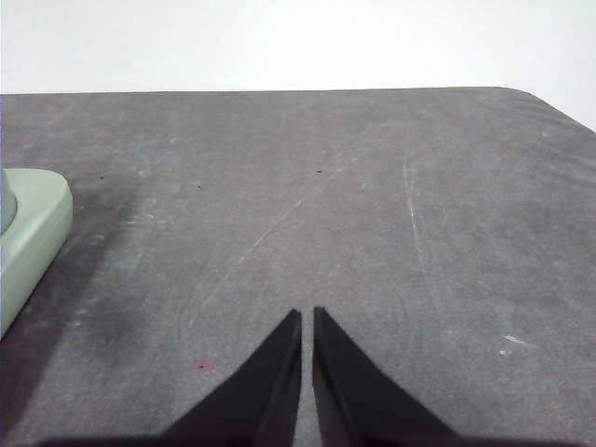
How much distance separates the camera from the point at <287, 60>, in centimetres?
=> Somewhere near 66.7 cm.
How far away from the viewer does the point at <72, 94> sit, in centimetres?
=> That's 65.3 cm.
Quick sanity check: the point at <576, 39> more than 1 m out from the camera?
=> No
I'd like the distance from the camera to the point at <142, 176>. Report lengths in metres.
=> I'd say 0.436 m.
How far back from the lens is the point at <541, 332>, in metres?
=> It's 0.270 m away.
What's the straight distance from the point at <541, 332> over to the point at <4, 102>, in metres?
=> It comes to 0.733 m.
